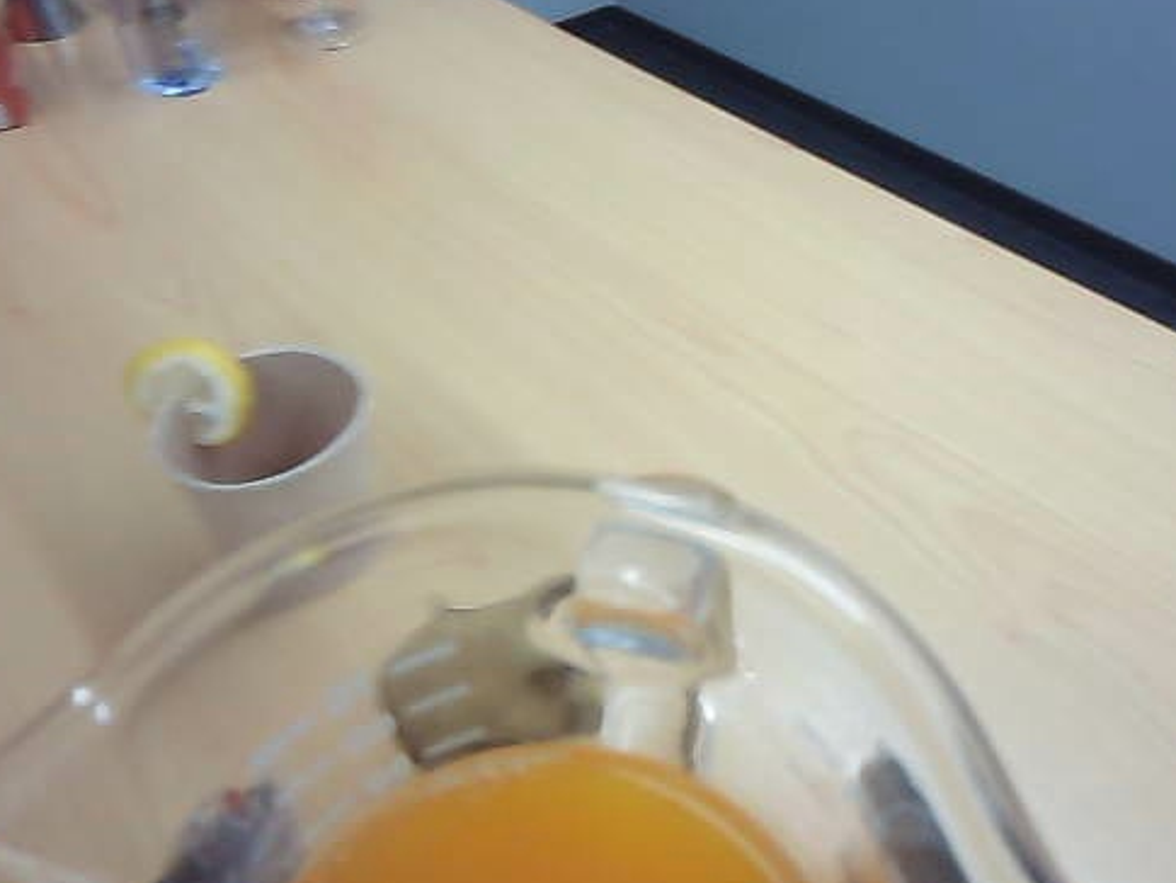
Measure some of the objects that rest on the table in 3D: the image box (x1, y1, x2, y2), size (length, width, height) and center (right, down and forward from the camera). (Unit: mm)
- white paper cup: [153, 347, 371, 553], [74, 69, 93], [-114, 23, 447] mm

